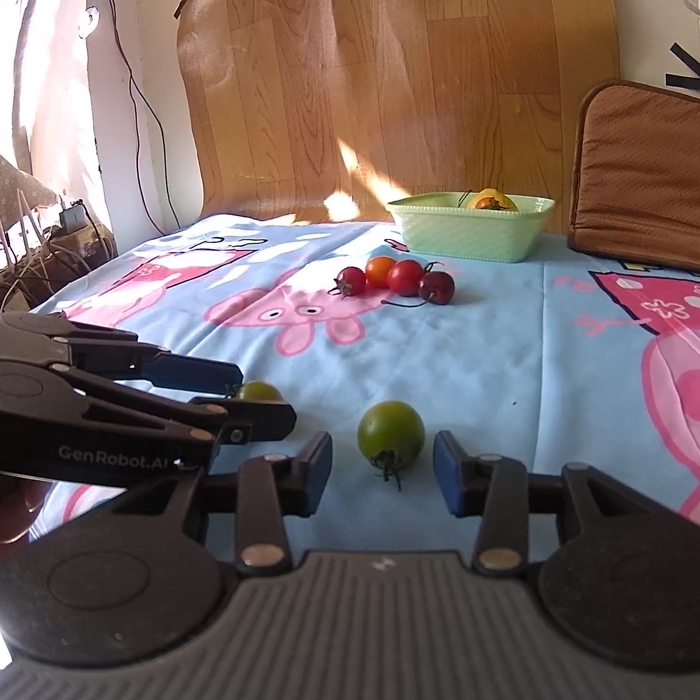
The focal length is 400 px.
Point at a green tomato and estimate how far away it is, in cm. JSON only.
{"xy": [391, 436], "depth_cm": 14.0}
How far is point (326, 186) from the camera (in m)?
0.635
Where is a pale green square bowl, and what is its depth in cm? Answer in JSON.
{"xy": [433, 224], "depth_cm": 38.8}
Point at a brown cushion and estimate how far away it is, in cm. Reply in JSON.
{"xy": [679, 181], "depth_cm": 40.2}
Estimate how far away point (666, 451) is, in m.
0.149
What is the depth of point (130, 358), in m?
0.167
